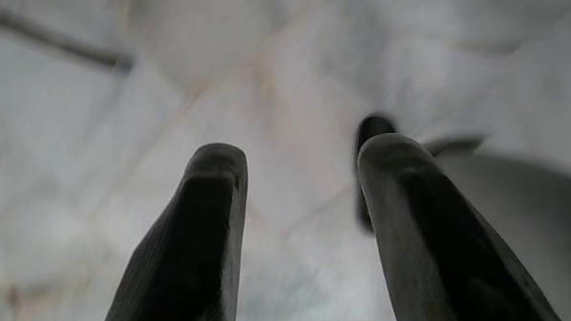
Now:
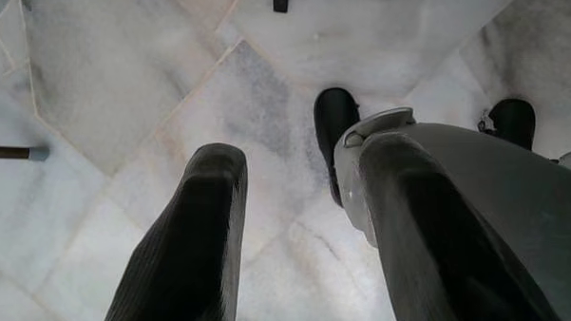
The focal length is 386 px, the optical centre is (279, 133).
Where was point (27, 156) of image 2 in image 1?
[112, 65]
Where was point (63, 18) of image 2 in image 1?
out of view
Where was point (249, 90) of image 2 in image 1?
[349, 29]
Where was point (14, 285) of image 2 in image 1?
[69, 202]
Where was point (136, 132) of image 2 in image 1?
[225, 58]
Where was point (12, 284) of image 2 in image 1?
[68, 200]
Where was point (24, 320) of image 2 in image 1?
[72, 240]
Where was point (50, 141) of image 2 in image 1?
[136, 55]
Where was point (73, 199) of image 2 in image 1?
[147, 120]
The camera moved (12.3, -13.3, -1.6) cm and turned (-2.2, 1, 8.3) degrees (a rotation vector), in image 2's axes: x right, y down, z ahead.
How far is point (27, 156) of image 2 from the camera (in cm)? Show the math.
Match in image 1: (112, 65)
Lens distortion: small
Corrected for the turn = (112, 65) rotated by (2.2, -1, -8.3) degrees = (94, 75)
Shift in y = 75 − 156 = -81 px
Pixels from centre = 75 − 133 = -58 px
Depth = (focal length × move down − pixels from centre × move ahead) / shift = (386 × (-13.3) − (-58) × (-1.6)) / (-81) = (-5133.8 − 92.8) / (-81) = -5226.6 / (-81) = 64.5 cm
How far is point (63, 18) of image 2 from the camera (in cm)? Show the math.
Match in image 1: out of view, so can't triangulate
Depth by eye ≈ 63.4 cm
